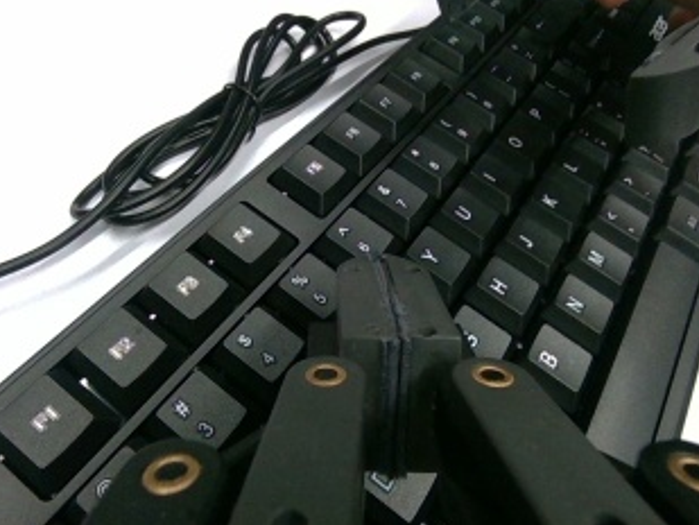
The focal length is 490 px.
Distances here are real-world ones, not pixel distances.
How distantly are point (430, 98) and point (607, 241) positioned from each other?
71 millimetres

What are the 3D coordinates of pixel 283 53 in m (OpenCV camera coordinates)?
(-0.026, -0.083, 0.193)

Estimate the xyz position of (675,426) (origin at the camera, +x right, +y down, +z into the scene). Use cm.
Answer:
(8.1, 4.1, 12.3)

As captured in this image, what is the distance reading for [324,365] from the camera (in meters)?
0.070

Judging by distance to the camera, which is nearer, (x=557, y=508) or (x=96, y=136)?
(x=557, y=508)

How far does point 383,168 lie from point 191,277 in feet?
0.216

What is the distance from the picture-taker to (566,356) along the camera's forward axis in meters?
0.122

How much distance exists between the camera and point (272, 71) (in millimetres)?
186

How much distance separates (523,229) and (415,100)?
56mm

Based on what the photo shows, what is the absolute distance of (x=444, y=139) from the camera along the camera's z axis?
154mm

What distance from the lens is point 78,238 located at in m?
0.136

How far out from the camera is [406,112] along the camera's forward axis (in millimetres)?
155

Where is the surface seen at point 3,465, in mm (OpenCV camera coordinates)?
(-65, 38, 89)

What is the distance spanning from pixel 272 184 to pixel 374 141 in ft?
0.109

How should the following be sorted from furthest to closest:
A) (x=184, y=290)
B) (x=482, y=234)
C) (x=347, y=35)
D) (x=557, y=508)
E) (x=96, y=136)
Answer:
(x=347, y=35) > (x=96, y=136) > (x=482, y=234) > (x=184, y=290) > (x=557, y=508)

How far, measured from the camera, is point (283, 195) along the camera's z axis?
13.4cm

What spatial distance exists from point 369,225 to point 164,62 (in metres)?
0.112

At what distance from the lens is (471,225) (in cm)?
13.8

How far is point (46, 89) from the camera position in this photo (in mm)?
164

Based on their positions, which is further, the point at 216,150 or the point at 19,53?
the point at 19,53

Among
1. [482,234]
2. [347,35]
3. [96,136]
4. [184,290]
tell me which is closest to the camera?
[184,290]

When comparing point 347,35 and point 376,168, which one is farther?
point 347,35

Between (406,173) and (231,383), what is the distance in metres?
0.077
